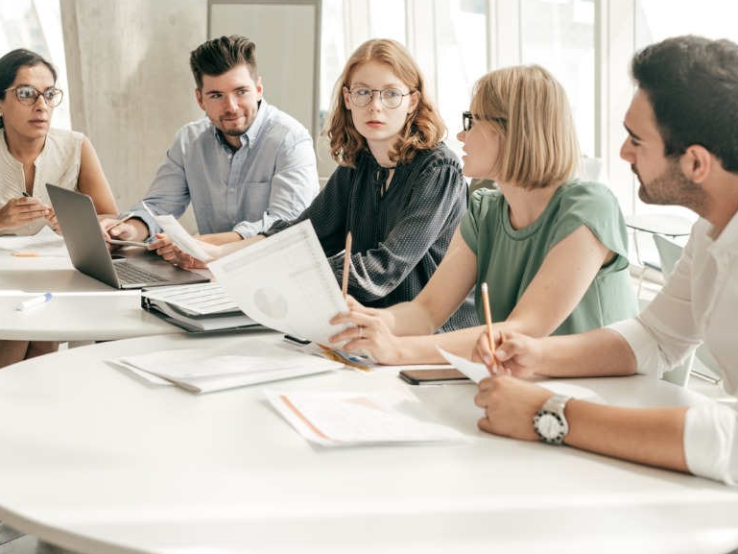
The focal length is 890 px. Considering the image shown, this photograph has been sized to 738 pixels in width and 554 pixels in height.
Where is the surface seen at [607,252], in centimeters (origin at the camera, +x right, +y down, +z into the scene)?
(53, -5, 199)

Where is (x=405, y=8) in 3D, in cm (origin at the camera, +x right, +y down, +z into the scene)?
(36, -265, 879)

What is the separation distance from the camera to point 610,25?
6457 mm

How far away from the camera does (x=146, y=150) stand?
6691 mm

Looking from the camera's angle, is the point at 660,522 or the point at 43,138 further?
the point at 43,138

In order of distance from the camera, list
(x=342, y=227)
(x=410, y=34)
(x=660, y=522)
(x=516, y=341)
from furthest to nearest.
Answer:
1. (x=410, y=34)
2. (x=342, y=227)
3. (x=516, y=341)
4. (x=660, y=522)

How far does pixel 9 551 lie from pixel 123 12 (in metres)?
4.79

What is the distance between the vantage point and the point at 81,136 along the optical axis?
384 cm

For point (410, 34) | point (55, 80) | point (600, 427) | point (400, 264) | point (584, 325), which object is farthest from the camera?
point (410, 34)

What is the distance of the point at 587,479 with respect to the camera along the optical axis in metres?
1.23

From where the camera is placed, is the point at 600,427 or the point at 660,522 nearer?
the point at 660,522

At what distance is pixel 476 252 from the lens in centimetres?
229

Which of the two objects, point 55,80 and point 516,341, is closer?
point 516,341

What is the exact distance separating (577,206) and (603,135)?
495 cm

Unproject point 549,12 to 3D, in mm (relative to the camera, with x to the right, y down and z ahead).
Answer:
(1462, -2147, 7225)

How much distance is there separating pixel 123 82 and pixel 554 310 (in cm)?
542

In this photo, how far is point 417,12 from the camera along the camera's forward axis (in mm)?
8654

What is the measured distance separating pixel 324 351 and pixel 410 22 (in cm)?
740

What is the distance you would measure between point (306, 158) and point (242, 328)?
5.61ft

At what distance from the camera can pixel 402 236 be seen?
2.48 meters

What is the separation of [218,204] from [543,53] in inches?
176

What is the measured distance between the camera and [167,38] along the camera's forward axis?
22.0ft

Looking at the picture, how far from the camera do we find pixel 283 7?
699 cm
